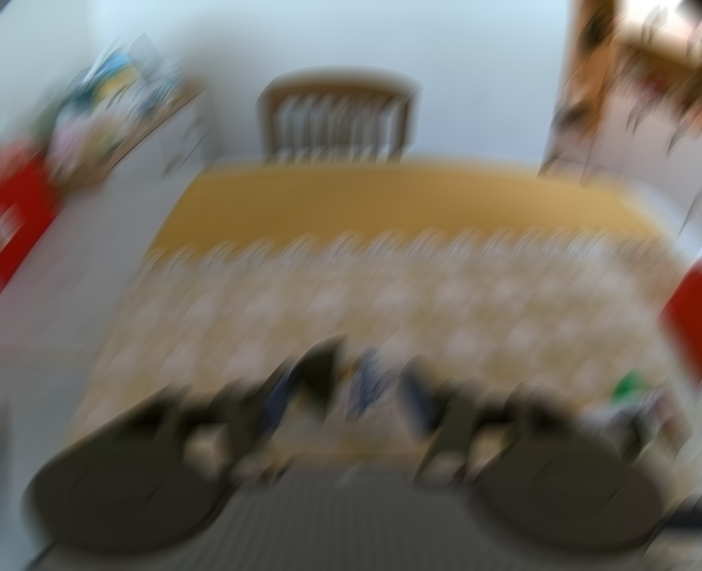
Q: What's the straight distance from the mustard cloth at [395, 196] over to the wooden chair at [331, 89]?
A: 70.2 cm
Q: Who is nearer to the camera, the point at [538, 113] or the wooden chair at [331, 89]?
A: the wooden chair at [331, 89]
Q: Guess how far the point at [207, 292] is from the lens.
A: 22.7 cm
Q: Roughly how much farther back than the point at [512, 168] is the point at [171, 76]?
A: 24.7 cm
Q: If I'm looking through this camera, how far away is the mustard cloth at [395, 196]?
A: 31.9 cm
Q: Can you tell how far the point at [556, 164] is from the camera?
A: 214.0 cm
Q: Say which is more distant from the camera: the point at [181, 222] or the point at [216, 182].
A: the point at [216, 182]
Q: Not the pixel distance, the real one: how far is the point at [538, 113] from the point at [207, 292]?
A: 128.7 cm
